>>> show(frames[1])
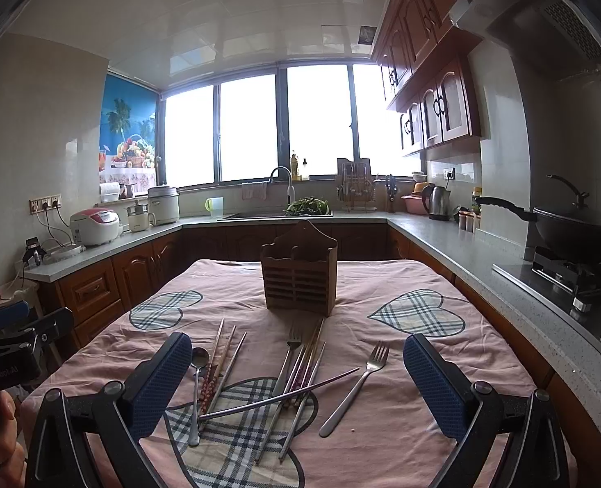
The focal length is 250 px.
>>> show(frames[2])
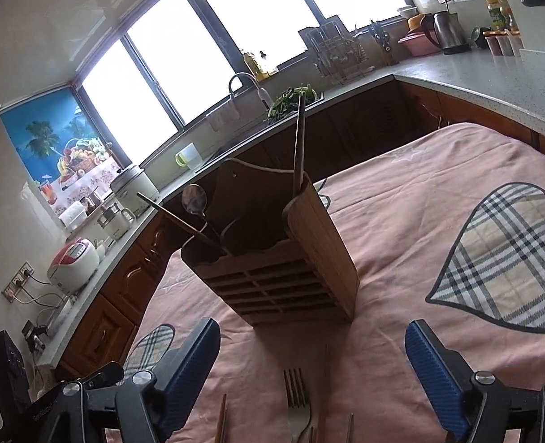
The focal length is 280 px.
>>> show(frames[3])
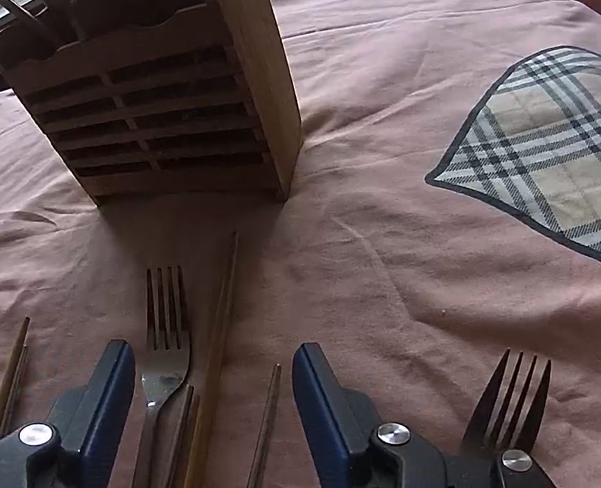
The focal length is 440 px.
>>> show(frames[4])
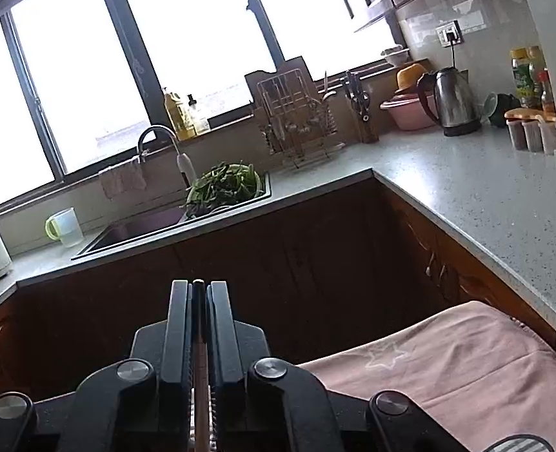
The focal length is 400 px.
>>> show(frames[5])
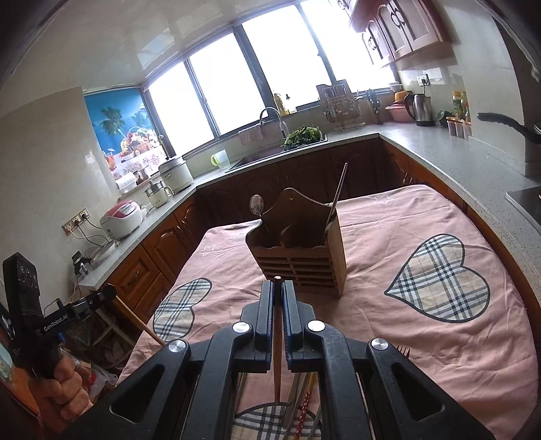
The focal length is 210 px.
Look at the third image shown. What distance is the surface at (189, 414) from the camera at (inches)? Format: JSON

{"result_in": 6.6}

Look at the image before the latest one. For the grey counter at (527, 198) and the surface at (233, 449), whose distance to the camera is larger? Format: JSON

{"result": "grey counter at (527, 198)"}

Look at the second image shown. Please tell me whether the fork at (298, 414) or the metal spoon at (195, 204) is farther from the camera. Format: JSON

{"result": "metal spoon"}

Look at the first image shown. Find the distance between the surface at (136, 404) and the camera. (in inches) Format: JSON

{"result_in": 2.2}

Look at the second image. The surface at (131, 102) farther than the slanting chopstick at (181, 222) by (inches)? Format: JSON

{"result_in": 67.7}

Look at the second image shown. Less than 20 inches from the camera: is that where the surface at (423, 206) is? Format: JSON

{"result": true}

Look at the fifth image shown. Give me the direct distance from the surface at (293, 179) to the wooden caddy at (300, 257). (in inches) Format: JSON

{"result_in": 45.5}

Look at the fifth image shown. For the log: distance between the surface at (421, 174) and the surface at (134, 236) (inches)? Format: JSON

{"result_in": 59.3}

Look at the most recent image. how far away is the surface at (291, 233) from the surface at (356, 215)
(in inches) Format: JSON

{"result_in": 11.0}

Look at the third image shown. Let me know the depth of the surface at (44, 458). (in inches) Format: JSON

{"result_in": 2.6}

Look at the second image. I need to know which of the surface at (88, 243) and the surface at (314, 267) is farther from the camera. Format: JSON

{"result": "surface at (88, 243)"}

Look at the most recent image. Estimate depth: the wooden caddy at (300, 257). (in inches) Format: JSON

{"result_in": 12.7}

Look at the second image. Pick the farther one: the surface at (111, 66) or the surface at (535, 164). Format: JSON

{"result": "surface at (111, 66)"}

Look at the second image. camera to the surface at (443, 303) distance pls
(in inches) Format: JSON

{"result_in": 8.2}

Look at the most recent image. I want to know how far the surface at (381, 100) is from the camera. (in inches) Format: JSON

{"result_in": 50.9}

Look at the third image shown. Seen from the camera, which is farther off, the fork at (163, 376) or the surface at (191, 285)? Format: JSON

{"result": "surface at (191, 285)"}

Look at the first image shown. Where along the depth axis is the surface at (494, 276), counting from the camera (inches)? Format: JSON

{"result_in": 19.4}

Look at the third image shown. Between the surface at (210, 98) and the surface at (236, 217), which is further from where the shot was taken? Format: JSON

{"result": "surface at (236, 217)"}

